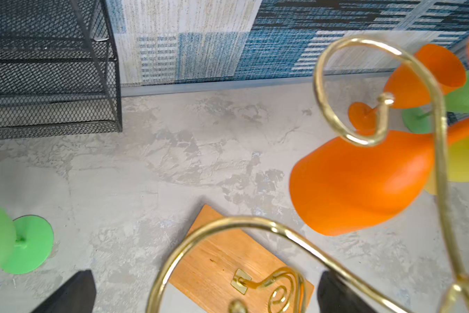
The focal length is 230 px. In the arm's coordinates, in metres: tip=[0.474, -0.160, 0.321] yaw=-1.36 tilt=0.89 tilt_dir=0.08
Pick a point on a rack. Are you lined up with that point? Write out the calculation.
Rack: at (1, 63)
Spot straight below the gripper: (169, 268)
Error right in the image ≈ -0.261 m
Error up in the image ≈ 0.259 m
Image right, in the arm's axes = (cos(yaw), sin(yaw)) = (cos(-1.36), sin(-1.36)) = (0.209, -0.978)
Image up, in the arm's axes = (-sin(yaw), cos(yaw)) = (0.978, 0.209)
Move = error right × image right + error up × image up = -0.261 × (0.209, -0.978) + 0.259 × (0.978, 0.209) = (0.199, 0.309) m
Target = tip + move = (0.474, -0.160) + (0.199, 0.309) = (0.673, 0.149) m
Distance to move = √(0.199² + 0.309²) = 0.368 m
Lined up (within 0.02 m)? 0.368 ≥ 0.02, so no
